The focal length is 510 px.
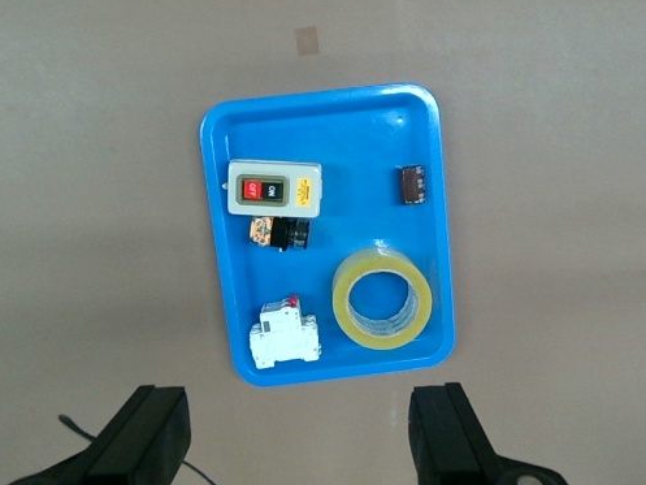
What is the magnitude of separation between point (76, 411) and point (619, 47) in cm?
79.0

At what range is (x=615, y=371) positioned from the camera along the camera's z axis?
0.646 metres

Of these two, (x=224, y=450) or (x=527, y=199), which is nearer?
(x=527, y=199)

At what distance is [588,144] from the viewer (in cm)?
58.6

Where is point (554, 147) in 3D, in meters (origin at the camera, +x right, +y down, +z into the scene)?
(0.274, -0.112, 0.586)

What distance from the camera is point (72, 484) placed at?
0.147 meters

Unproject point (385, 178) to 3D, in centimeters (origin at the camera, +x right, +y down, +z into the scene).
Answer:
(7.3, -7.5, 58.8)

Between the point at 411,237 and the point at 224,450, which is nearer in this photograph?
the point at 411,237

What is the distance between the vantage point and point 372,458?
26.21 inches

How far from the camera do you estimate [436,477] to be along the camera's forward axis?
0.501 ft

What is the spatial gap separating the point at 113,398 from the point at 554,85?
65.5 cm

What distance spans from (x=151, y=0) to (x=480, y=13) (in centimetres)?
36.7

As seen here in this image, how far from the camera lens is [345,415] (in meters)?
0.652

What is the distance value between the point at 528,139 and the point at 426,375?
0.315 meters

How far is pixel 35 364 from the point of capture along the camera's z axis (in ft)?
2.063

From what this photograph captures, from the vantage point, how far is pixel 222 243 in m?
0.571

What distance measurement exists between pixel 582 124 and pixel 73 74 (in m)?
0.589

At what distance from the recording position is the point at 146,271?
0.607m

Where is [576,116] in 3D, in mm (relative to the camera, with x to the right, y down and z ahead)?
(298, -148, 579)

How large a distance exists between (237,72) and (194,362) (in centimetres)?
35.3

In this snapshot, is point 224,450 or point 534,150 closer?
point 534,150
